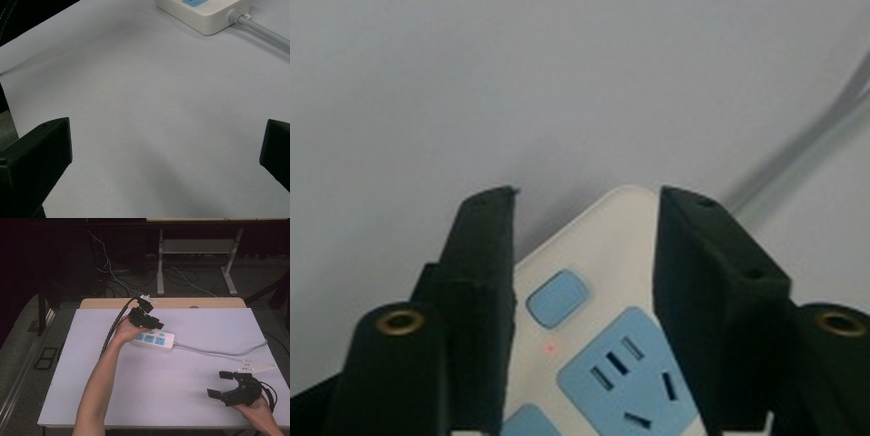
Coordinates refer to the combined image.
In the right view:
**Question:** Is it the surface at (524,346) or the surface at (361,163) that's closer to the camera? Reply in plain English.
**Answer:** The surface at (524,346) is the nearer one.

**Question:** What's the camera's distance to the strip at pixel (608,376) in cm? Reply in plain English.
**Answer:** Roughly 15.8 cm from the viewpoint.

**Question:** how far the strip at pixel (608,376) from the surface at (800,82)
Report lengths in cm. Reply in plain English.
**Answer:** The distance is about 17.9 cm.

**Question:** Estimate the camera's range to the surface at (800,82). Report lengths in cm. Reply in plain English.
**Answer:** I'd estimate 26.4 cm.

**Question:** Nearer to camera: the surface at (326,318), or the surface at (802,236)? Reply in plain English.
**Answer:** The surface at (326,318) is the nearer one.

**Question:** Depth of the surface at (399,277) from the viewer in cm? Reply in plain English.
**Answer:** Approximately 18.7 cm.

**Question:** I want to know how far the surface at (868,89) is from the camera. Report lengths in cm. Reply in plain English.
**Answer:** Depth: 27.0 cm.

